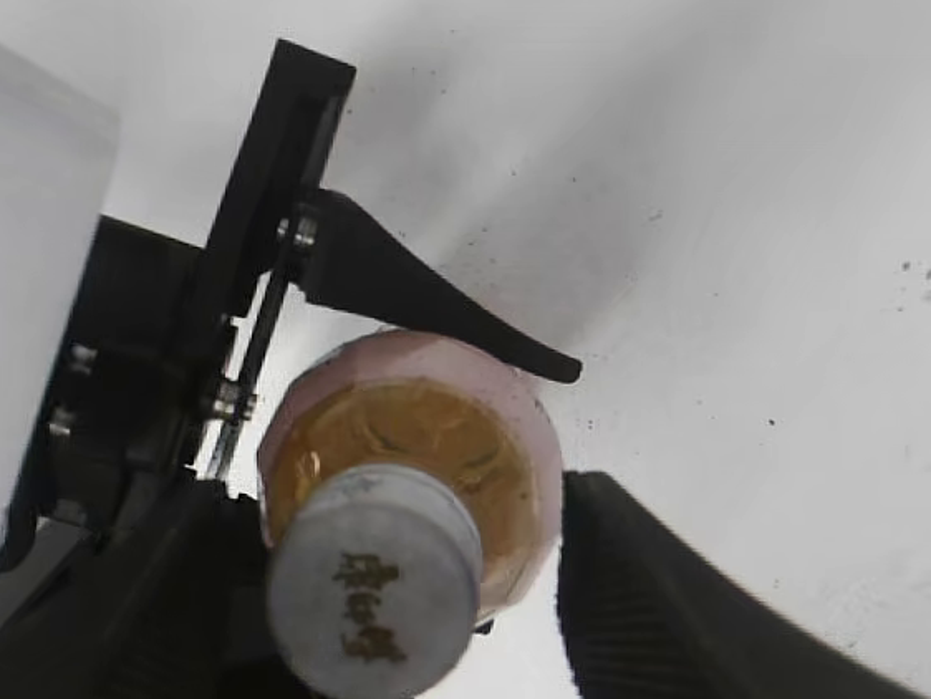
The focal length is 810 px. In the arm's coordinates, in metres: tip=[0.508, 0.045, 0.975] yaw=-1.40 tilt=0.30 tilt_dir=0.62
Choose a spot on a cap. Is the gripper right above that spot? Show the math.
Cap: at (371, 605)
Going straight down, the gripper lands at: (396, 537)
Offset right in the image: about -0.003 m
Offset up in the image: about -0.006 m
Image right, in the arm's axes = (cos(yaw), sin(yaw)) = (cos(-1.40), sin(-1.40)) = (0.170, -0.985)
Image up, in the arm's axes = (-sin(yaw), cos(yaw)) = (0.985, 0.170)
Move = offset right * image right + offset up * image up = -0.003 * (0.170, -0.985) + (-0.006) * (0.985, 0.170) = (-0.006, 0.002) m
Goal = tip + move = (0.508, 0.045) + (-0.006, 0.002) = (0.502, 0.047) m
Distance to move = sqrt((-0.006)^2 + 0.002^2) = 0.006 m
Lined up (within 0.02 m)? 0.006 < 0.02, so yes
